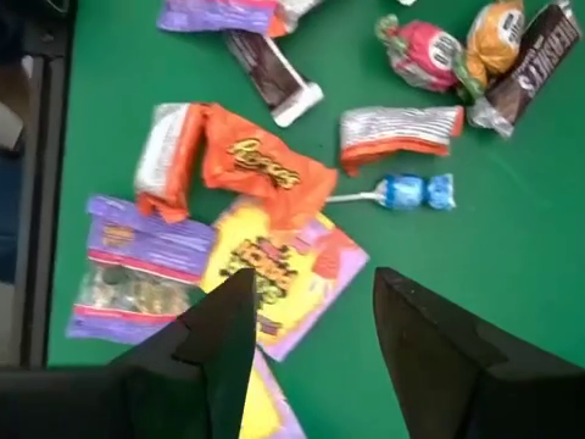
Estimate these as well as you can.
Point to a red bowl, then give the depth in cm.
Not found
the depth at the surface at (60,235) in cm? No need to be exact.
Around 23cm
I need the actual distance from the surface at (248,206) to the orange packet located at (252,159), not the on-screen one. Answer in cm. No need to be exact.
Around 3cm
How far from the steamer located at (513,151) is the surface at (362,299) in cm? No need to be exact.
Not in frame
